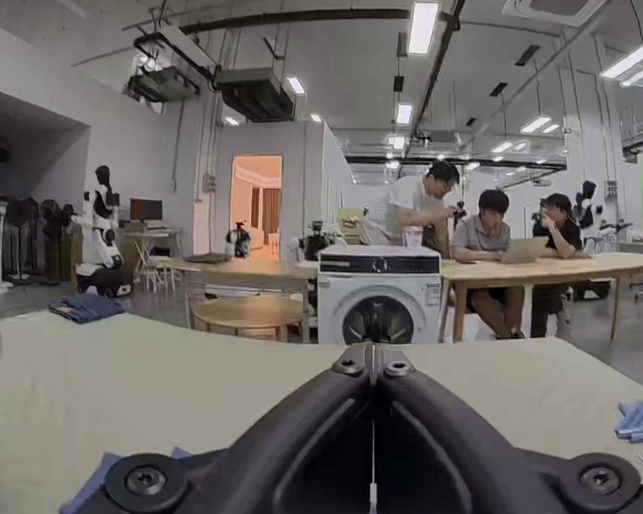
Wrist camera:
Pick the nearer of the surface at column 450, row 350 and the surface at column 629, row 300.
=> the surface at column 450, row 350
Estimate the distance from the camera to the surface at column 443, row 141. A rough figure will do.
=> roughly 8.4 m
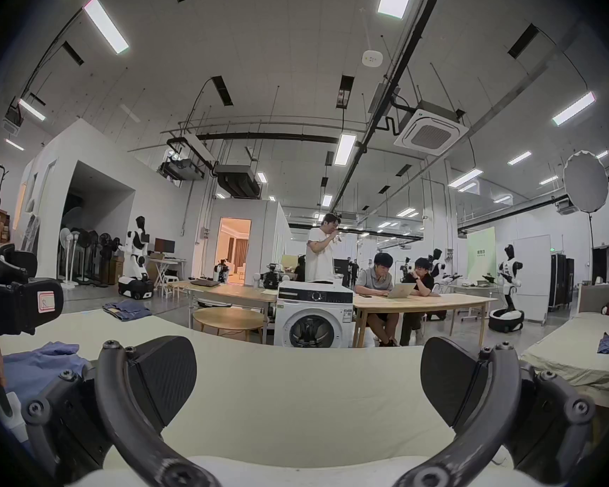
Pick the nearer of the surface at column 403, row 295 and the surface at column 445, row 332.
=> the surface at column 403, row 295
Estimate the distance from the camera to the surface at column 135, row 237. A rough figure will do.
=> roughly 2.9 m
